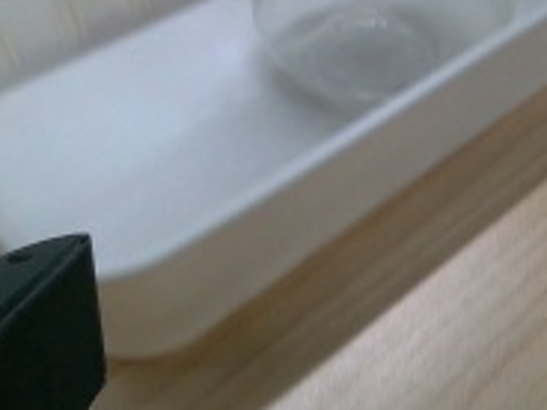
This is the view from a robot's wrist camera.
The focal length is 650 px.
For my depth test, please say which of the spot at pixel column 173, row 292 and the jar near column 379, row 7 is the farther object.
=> The jar near column 379, row 7
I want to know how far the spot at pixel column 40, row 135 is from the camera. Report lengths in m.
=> Around 0.213 meters
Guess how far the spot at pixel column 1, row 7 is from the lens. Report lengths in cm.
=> Around 21.3 centimeters
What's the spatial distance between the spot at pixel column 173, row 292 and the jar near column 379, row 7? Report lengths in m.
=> Around 0.088 meters
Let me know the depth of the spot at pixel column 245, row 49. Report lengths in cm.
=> Around 23.4 centimeters
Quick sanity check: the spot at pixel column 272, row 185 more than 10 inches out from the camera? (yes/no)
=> No
